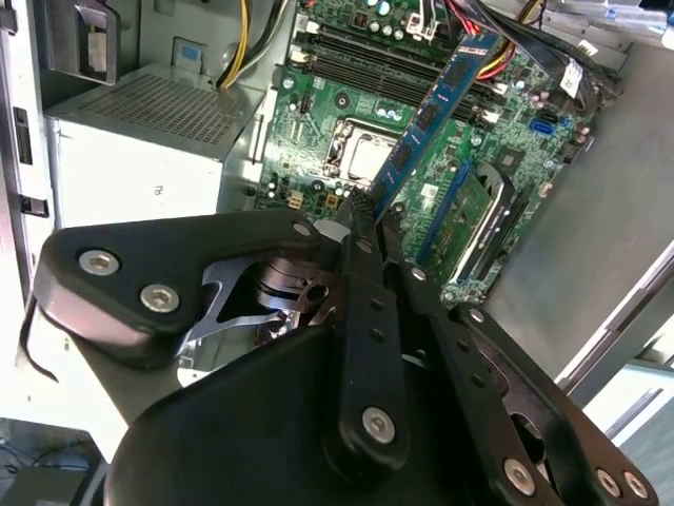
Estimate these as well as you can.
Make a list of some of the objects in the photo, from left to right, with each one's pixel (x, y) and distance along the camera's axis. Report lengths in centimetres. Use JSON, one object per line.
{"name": "yellow cable", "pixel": [239, 55], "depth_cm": 28.6}
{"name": "green expansion card", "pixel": [353, 77], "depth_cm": 30.8}
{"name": "yellow cable", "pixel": [523, 16], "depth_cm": 24.7}
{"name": "black cable bundle", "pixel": [596, 90], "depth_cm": 26.2}

